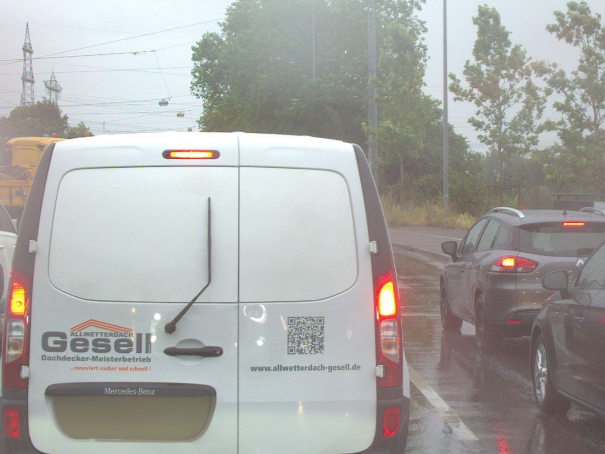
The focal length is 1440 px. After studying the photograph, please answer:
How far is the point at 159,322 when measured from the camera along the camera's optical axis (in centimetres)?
576

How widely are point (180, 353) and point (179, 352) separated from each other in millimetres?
24

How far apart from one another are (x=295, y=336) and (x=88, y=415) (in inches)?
35.3

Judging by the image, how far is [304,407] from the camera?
227 inches

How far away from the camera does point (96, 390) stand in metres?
5.74

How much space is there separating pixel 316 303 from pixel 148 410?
79cm

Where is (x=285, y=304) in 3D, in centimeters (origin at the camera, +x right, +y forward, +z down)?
(-7, 578, 31)

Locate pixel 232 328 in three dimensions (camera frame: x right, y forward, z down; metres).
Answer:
(-0.28, 5.76, 0.40)

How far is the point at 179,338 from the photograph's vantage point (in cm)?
579

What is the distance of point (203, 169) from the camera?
247 inches

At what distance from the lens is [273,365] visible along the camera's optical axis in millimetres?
5759

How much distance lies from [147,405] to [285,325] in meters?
0.63

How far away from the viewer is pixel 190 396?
574 centimetres

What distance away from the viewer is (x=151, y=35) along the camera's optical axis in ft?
18.8

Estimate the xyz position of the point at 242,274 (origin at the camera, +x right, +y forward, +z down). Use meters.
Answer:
(-0.24, 5.80, 0.19)

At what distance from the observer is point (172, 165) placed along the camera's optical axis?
5.77 meters

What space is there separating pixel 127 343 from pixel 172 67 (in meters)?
1.12

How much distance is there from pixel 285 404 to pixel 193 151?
108 centimetres
